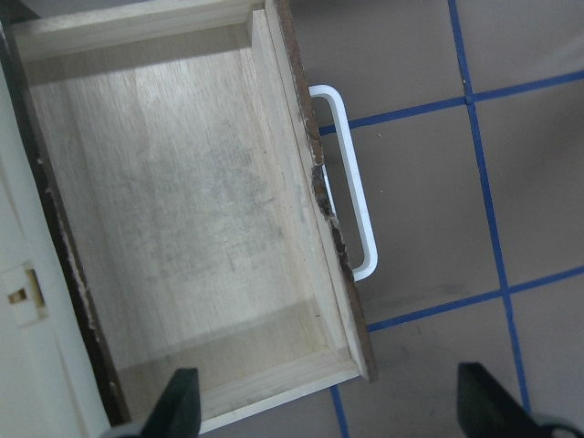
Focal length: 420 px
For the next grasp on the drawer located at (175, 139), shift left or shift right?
left

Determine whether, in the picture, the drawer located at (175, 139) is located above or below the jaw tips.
above

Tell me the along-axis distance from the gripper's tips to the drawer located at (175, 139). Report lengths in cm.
20

